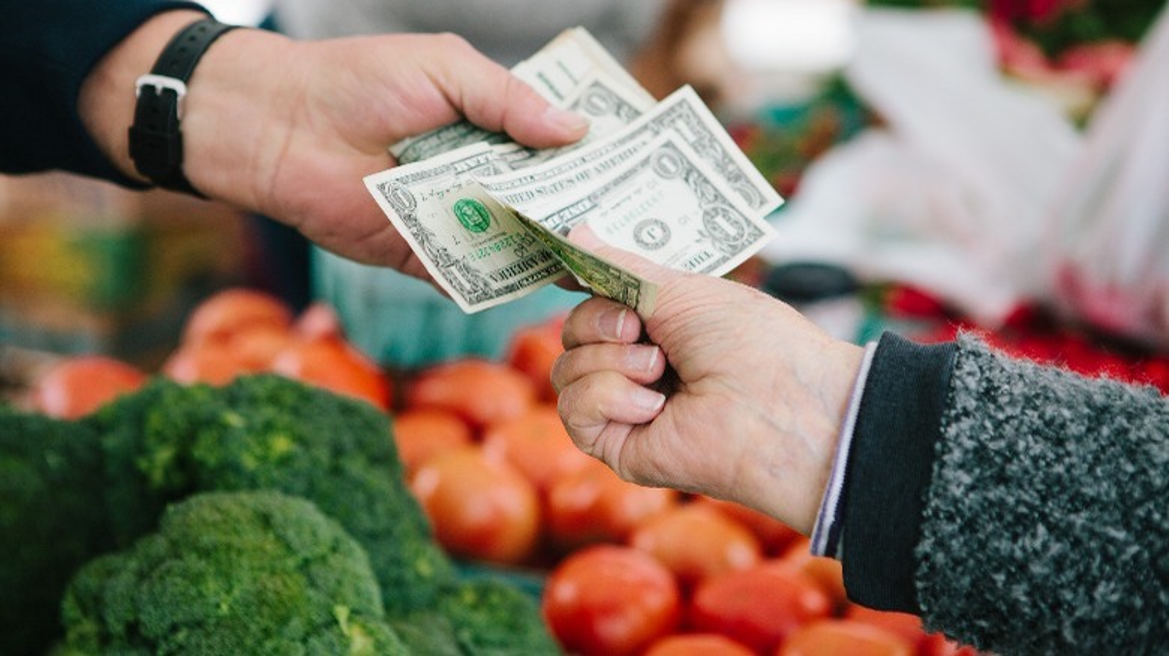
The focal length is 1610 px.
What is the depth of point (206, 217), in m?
1.61
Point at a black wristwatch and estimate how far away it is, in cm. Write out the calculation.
Location: (168, 107)
Endpoints: (150, 180), (192, 23)
Apparent size = √((192 - 150)² + (180 - 23)²) = 163 px
Real size ≈ 7.5 cm
Depth = focal length × real size / apparent size = 1610 × 7.5 / 163 = 74.1 cm
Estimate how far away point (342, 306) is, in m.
1.08
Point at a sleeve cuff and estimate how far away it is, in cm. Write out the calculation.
Location: (892, 471)
Endpoints: (871, 605), (910, 342)
Apparent size = √((910 - 871)² + (605 - 342)²) = 266 px
Real size ≈ 9.4 cm
Depth = focal length × real size / apparent size = 1610 × 9.4 / 266 = 56.9 cm
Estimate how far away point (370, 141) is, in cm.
74.2
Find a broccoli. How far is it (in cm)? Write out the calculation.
Location: (273, 459)
Endpoints: (99, 411), (447, 557)
Apparent size = √((447 - 99)² + (557 - 411)²) = 377 px
Real size ≈ 16.1 cm
Depth = focal length × real size / apparent size = 1610 × 16.1 / 377 = 68.8 cm
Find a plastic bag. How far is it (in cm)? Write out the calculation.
Location: (937, 168)
Endpoints: (925, 288), (949, 12)
Apparent size = √((949 - 925)² + (288 - 12)²) = 277 px
Real size ≈ 20.7 cm
Depth = focal length × real size / apparent size = 1610 × 20.7 / 277 = 120.3 cm
